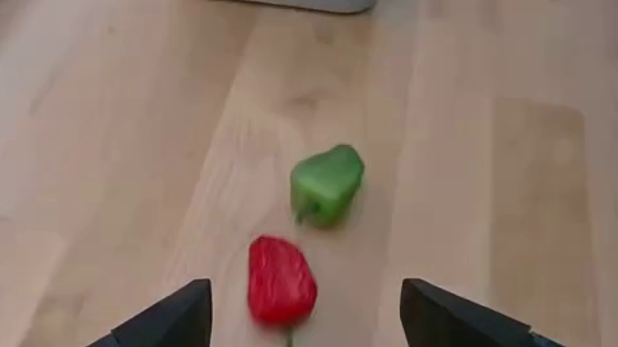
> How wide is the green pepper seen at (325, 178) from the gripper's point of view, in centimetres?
2.9
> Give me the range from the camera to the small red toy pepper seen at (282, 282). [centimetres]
15.9
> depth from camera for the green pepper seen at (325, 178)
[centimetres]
17.9
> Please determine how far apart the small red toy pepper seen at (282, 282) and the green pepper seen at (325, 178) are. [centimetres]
5.0
